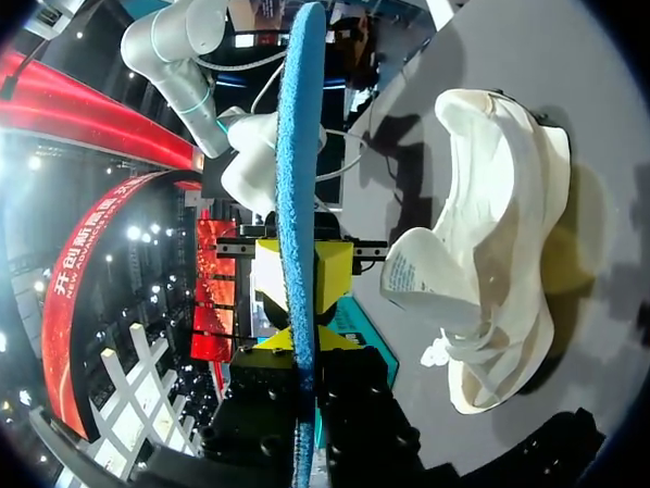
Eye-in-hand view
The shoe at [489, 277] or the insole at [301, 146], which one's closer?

The insole.

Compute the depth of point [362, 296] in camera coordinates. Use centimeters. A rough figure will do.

Around 65 centimeters.

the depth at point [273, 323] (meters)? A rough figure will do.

That's 0.20 meters.

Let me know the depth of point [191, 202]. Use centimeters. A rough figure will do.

It's roughly 635 centimeters from the lens.

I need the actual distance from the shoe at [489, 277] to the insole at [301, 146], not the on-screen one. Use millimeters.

roughly 124 millimeters

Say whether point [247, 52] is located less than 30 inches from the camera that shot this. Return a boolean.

false

